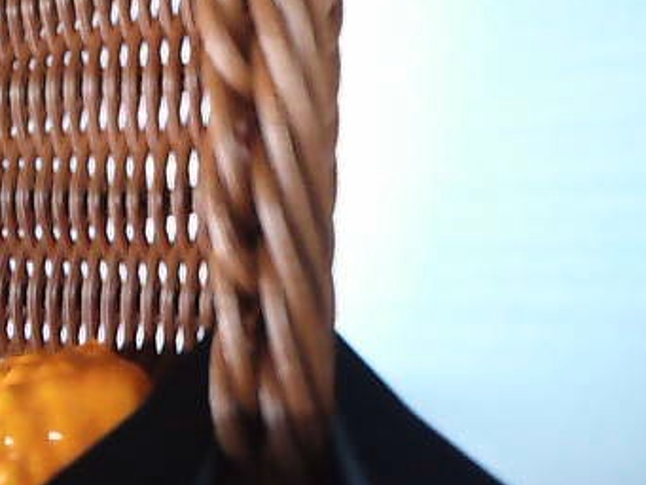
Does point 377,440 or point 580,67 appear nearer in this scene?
point 377,440

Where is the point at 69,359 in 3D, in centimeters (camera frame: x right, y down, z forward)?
(-4.7, 2.2, 15.8)

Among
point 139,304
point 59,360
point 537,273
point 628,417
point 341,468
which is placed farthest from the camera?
point 537,273

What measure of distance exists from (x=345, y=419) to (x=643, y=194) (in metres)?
0.254

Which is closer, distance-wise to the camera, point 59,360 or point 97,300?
point 59,360

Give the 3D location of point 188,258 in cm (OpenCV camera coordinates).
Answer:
(-2.7, 0.3, 17.3)

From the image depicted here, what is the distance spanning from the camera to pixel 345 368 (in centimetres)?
11.0

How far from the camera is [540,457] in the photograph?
1.006 ft

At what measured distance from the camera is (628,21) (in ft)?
1.142

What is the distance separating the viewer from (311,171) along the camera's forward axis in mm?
91

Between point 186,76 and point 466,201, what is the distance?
203 millimetres

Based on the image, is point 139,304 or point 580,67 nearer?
point 139,304

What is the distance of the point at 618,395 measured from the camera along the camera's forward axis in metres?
0.301

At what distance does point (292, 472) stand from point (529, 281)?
9.81 inches

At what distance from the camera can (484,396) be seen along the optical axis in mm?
324

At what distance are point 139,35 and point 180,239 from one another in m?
0.045

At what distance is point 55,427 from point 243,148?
75 mm

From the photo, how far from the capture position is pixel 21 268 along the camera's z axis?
196 mm

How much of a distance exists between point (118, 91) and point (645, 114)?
22.4cm

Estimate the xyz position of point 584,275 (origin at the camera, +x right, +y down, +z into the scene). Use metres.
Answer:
(0.095, 0.012, 0.321)

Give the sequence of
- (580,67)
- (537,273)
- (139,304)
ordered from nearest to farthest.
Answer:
1. (139,304)
2. (537,273)
3. (580,67)

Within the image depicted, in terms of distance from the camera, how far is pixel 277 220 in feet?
0.298

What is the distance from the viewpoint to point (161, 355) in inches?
6.88
